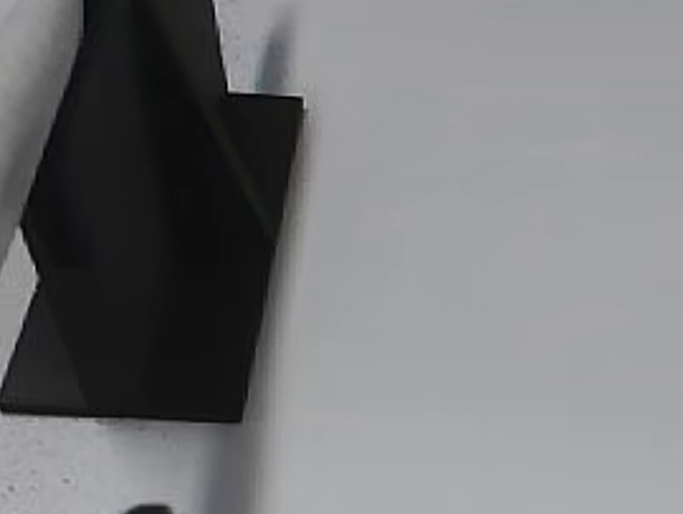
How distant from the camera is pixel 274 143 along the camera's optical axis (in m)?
0.492

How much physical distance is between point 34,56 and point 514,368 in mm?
185

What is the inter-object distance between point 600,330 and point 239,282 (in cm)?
12.8

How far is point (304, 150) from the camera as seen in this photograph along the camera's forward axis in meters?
0.492

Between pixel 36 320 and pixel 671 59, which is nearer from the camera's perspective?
pixel 36 320

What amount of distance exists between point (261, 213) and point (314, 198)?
0.105 feet

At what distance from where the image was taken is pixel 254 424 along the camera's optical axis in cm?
41.0

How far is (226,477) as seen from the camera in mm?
397

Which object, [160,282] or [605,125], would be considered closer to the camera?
[160,282]

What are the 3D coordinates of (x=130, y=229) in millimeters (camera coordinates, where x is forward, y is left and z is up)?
(384, 62, 8)

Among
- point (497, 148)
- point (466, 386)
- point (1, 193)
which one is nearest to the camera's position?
point (1, 193)

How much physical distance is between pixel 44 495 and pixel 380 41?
23.6cm

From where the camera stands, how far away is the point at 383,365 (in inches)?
16.61

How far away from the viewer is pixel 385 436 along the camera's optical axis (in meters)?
0.403

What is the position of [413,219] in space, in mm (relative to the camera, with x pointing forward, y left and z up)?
(465, -27, 14)

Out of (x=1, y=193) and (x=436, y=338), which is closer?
(x=1, y=193)

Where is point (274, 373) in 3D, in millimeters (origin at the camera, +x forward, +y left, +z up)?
(423, 22, -39)

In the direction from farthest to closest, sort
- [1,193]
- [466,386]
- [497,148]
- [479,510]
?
[497,148] → [466,386] → [479,510] → [1,193]

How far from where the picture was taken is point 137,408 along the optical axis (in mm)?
412

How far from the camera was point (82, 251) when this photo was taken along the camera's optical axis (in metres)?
0.355

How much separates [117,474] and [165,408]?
26 mm

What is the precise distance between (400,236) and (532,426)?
0.312 ft

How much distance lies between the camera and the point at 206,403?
1.354 feet
